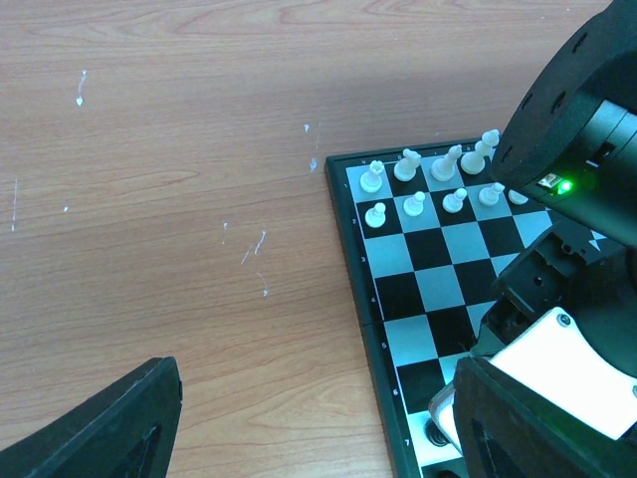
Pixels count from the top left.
* **pixel [490, 77] / pixel [141, 67] distance (centimetres):** 34
* **straight-line distance pixel [302, 46] to pixel [154, 220] (centimetres):** 23
* **distant one of pixel [302, 46], pixel [154, 220]:** pixel [302, 46]
* **distance from camera to pixel [141, 67] (centimetres):** 37
* **farthest of pixel [413, 243] and pixel [441, 50]:** pixel [441, 50]
* **pixel [138, 19] depth from viewpoint (centimetres):** 39
